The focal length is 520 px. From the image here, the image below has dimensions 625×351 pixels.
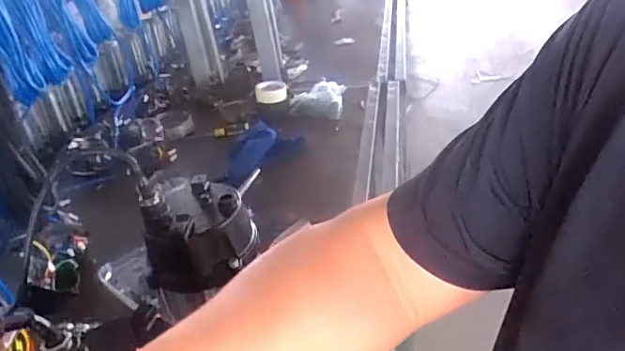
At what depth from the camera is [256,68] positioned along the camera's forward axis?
199.7cm

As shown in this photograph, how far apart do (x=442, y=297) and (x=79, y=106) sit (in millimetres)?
1611

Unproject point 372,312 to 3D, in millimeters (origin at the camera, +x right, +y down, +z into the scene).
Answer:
(39, 90, 342)

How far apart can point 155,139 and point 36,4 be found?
0.476 metres

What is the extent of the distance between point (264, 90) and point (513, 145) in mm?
1332

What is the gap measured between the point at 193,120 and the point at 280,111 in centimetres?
32.5

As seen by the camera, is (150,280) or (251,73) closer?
(150,280)

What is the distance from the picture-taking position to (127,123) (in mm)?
1505

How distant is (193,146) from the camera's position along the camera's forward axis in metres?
1.591

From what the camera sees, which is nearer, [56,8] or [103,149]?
[56,8]

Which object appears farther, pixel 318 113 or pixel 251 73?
pixel 251 73

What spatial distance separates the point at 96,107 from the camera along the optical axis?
1.742 metres

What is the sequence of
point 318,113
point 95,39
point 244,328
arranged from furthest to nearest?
point 318,113, point 95,39, point 244,328

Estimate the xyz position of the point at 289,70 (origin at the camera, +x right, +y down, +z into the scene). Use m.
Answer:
(-0.087, -0.397, 1.989)

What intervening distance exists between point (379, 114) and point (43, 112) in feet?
3.375

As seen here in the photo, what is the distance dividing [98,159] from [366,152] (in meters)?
0.749

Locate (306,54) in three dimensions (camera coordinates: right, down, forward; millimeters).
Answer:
(-25, -493, 2140)

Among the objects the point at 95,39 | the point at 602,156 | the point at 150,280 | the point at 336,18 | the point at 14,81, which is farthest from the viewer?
the point at 336,18

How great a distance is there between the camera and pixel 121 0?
150.7cm

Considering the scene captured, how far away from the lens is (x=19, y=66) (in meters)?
1.090

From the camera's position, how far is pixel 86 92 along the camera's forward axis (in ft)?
5.497

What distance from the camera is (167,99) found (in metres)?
1.841

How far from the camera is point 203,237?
0.546 m
